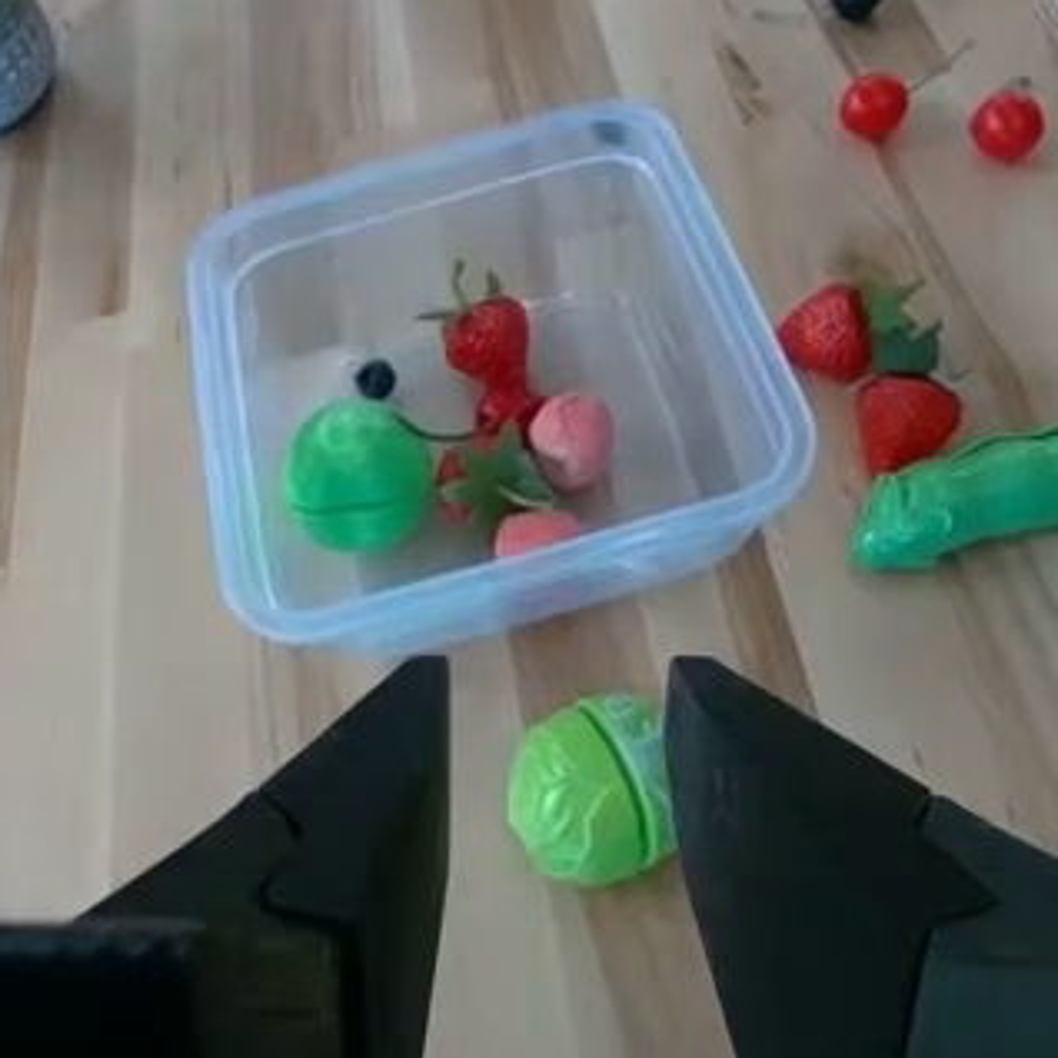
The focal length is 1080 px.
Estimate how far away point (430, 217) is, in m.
0.39
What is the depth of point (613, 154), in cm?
38.2
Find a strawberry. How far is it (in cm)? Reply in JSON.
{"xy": [906, 404], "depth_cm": 34.2}
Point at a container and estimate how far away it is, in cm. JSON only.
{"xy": [563, 201], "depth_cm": 39.7}
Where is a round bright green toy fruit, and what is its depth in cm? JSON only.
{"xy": [587, 776], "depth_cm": 29.2}
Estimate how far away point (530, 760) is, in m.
0.30
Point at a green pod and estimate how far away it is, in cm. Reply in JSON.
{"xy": [1046, 480], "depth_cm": 32.1}
